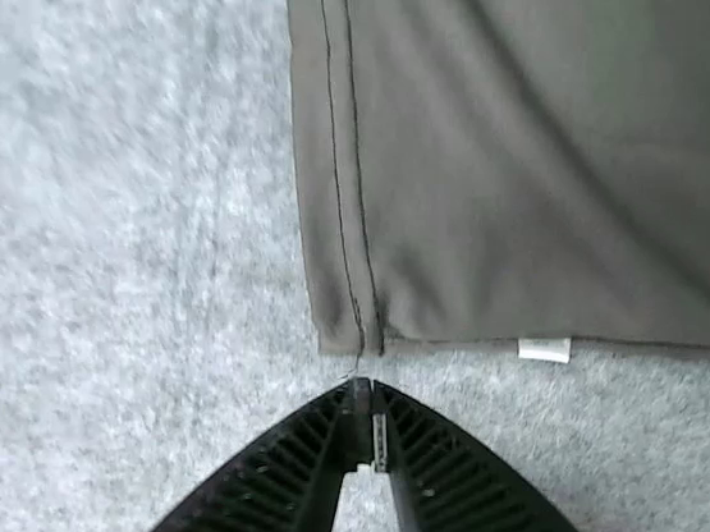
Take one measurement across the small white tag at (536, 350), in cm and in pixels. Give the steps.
True size ≈ 1.7 cm
Edges: (518, 350), (569, 350)
Apparent size = 569 - 518 = 51 px
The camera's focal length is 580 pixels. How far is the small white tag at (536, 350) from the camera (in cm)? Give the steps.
Distance from the camera = focal length × true size / apparent size = 580 × 1.7 / 51 = 19.3 cm
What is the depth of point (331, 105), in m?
0.17
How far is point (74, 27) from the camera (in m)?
0.17
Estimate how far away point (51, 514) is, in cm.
21.1
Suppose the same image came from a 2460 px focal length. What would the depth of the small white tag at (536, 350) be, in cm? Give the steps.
Distance from the camera = focal length × true size / apparent size = 2460 × 1.7 / 51 = 82.0 cm
